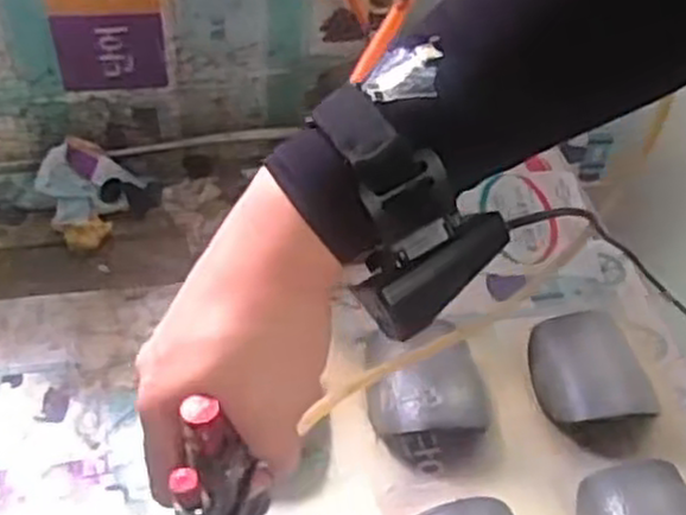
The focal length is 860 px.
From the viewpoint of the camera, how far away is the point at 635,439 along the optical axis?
0.601 m

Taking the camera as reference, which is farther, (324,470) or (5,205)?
(5,205)

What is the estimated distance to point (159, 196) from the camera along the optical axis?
784 millimetres

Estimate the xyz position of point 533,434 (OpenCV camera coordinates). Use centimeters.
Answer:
(13.9, 13.0, 61.6)

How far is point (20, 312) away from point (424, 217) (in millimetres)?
439

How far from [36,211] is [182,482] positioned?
0.498 m

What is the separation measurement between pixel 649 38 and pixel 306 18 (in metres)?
0.435

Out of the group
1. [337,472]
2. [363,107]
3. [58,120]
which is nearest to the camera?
[363,107]

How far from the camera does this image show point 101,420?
23.90 inches

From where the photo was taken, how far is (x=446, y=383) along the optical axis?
59.2 cm

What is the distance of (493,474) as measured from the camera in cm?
58.8

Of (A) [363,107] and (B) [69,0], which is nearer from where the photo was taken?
(A) [363,107]

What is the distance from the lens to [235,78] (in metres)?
0.775

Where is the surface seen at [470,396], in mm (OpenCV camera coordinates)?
(89, 97, 591)

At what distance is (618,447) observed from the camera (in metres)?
0.598

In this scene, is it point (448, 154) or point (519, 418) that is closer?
point (448, 154)

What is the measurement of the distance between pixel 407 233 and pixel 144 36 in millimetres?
463

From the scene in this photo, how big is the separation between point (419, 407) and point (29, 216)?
0.396m

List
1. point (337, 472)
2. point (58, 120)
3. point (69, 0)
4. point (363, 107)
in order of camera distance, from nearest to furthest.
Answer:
point (363, 107)
point (337, 472)
point (69, 0)
point (58, 120)

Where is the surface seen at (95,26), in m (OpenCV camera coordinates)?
(-0.201, -0.188, 0.718)

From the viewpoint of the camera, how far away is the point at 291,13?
74.1 centimetres

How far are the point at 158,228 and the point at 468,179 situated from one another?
0.440 meters

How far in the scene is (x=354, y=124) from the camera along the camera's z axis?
0.331m
